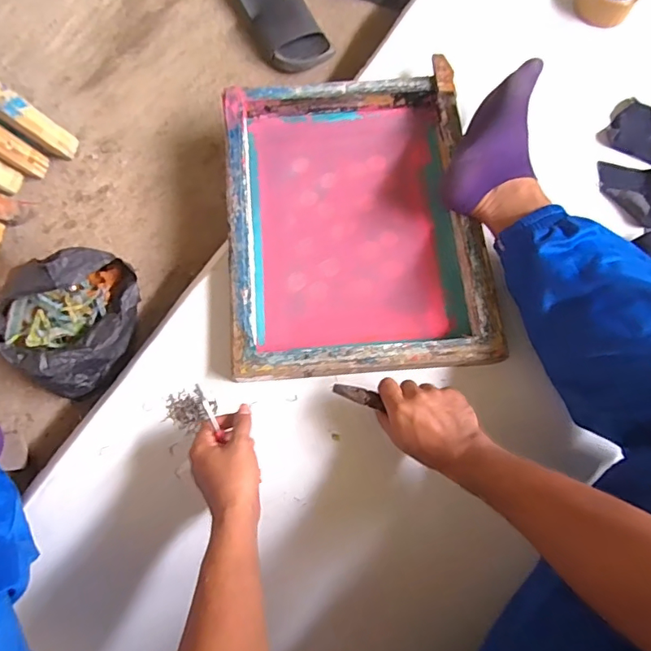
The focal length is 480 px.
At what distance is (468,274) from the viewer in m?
0.67

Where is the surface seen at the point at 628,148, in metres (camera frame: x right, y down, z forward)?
(0.462, -0.270, 0.742)

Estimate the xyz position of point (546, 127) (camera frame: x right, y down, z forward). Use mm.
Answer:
(374, -336, 820)

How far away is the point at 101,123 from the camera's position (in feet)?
2.76

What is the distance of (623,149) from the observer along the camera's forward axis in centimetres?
73.9

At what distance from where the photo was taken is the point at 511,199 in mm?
638

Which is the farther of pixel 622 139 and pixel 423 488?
pixel 622 139

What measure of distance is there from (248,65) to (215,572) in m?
0.82

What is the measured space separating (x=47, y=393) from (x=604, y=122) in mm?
948

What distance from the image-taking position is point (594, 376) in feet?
1.75

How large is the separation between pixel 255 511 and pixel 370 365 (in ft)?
0.74

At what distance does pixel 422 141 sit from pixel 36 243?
0.63 meters

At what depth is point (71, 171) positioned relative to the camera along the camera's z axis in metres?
0.81

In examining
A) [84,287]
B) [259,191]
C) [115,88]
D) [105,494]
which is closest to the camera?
[105,494]

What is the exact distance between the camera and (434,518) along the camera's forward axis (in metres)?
0.62

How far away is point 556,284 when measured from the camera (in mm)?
560

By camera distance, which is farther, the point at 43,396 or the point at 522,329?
the point at 43,396

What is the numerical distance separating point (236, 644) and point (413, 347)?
375 millimetres

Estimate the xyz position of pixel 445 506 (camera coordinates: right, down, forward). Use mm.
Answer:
(151, 228, 616)

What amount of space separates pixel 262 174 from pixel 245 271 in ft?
0.59

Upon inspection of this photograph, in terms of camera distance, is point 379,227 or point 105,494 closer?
point 105,494

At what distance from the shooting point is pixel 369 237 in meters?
0.71

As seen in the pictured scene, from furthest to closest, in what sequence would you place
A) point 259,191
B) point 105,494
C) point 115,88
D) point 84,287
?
point 115,88 > point 259,191 > point 84,287 > point 105,494
